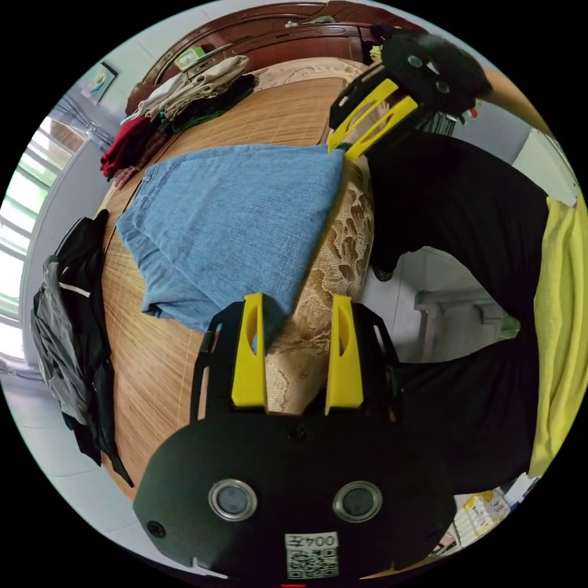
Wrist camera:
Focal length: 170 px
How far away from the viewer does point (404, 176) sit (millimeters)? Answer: 225 mm
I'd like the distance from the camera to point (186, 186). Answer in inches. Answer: 12.3 in
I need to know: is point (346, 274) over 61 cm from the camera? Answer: no
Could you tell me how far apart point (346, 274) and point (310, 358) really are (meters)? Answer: 0.134 m
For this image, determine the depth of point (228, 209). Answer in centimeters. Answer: 25.3 cm
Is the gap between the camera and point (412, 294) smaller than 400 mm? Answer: no
